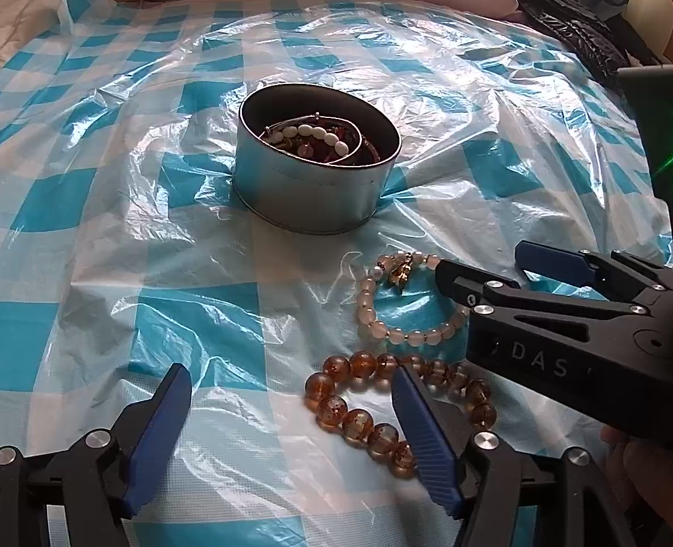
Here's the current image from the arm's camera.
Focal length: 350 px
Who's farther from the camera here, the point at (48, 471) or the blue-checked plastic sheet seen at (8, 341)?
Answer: The blue-checked plastic sheet seen at (8, 341) is deeper.
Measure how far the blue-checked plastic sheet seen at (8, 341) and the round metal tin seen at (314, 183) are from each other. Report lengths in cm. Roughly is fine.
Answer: ~17 cm
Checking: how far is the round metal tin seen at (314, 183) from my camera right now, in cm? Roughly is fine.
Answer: It's 17 cm away.
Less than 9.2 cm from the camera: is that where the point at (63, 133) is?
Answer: nope
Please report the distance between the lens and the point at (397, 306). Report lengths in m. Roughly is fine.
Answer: Around 0.17 m.
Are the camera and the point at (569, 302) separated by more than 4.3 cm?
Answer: yep
